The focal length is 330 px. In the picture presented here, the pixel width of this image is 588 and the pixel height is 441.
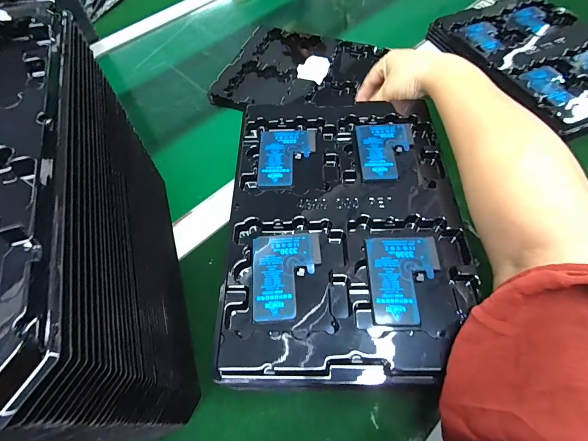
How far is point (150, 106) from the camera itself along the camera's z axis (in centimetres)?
53.8

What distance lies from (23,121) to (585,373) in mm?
383

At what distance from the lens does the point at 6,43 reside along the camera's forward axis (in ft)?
0.79

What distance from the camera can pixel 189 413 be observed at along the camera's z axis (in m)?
0.30

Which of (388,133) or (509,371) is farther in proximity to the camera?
(388,133)

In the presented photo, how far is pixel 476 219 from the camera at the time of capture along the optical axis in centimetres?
27.6

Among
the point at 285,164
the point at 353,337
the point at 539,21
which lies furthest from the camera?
the point at 539,21

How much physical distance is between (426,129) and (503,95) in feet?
0.27

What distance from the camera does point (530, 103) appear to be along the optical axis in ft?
1.48

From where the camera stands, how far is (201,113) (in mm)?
520

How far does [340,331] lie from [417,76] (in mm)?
279

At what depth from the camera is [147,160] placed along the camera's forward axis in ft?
1.29

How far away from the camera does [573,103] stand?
1.465 feet

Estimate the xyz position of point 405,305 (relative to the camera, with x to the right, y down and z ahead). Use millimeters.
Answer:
(88, 68, 261)

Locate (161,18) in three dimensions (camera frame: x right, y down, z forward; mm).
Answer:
(-272, -414, 675)

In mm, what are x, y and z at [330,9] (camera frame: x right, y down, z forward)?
(104, -594, 927)

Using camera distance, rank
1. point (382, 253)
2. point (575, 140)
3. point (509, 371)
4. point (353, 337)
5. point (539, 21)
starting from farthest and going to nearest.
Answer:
1. point (539, 21)
2. point (575, 140)
3. point (382, 253)
4. point (353, 337)
5. point (509, 371)

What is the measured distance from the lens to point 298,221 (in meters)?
0.30

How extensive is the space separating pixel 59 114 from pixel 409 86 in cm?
33.9

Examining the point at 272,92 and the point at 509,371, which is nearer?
the point at 509,371

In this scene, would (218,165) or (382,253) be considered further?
(218,165)

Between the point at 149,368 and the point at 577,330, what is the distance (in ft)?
1.03

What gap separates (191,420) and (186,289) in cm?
12.9
